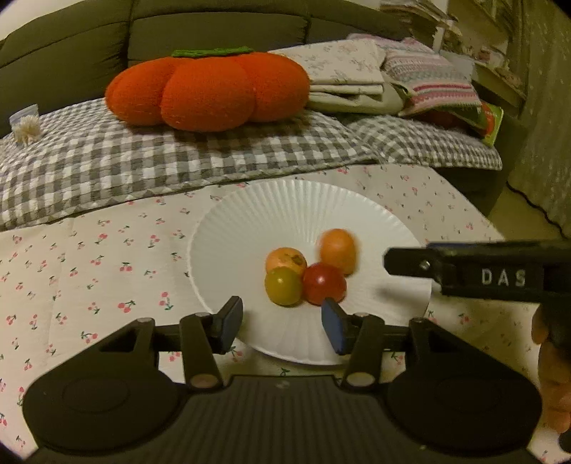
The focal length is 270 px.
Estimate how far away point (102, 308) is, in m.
0.196
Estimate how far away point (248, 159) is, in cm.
35.5
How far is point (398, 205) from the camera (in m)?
0.363
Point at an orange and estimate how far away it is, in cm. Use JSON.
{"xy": [338, 245], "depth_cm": 23.0}
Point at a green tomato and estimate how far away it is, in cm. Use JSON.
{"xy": [282, 282], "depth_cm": 19.8}
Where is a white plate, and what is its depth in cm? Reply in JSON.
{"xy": [260, 218], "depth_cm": 27.3}
